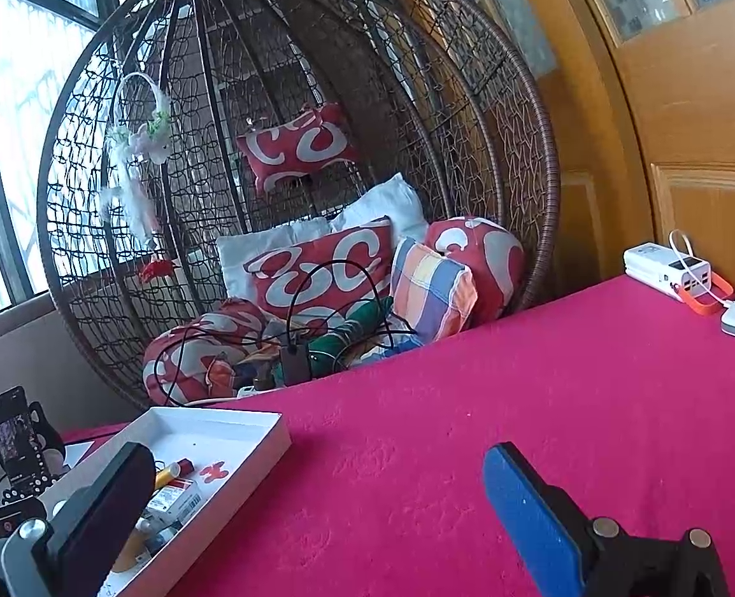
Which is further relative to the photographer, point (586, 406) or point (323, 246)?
point (323, 246)

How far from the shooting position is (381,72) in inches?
36.18

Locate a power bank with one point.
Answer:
[670, 272]

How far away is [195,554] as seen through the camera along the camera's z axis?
0.25 meters

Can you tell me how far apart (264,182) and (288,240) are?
0.590 ft

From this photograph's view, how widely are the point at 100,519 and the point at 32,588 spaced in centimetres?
3.0

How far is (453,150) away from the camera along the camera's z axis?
2.905 feet

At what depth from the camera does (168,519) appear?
278 mm

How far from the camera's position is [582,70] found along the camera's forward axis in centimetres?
49.0

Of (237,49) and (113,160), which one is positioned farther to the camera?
(237,49)

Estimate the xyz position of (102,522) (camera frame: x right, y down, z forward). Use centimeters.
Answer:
(-6.1, 5.2, 6.5)

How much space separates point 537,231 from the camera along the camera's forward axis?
1.939 ft

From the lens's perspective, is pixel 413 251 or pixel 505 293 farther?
pixel 413 251

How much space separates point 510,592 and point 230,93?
118.1cm

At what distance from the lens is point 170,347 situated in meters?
0.61

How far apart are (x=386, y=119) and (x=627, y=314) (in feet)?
2.69

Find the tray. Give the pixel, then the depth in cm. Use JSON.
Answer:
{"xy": [253, 475], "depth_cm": 33.3}

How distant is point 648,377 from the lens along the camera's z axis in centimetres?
30.2

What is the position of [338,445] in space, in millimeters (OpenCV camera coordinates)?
(-27, 148, 376)
